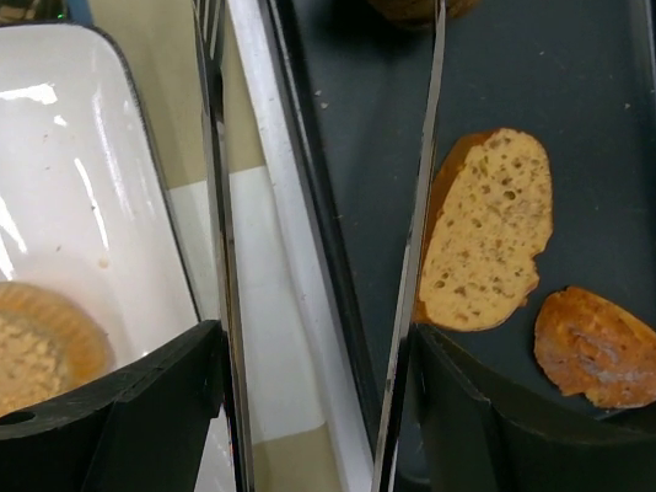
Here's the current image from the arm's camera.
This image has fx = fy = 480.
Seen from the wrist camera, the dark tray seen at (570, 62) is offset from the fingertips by fourteen centimetres right.
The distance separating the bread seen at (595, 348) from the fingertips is twenty centimetres.
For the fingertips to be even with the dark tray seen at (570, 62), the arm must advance nineteen centimetres.
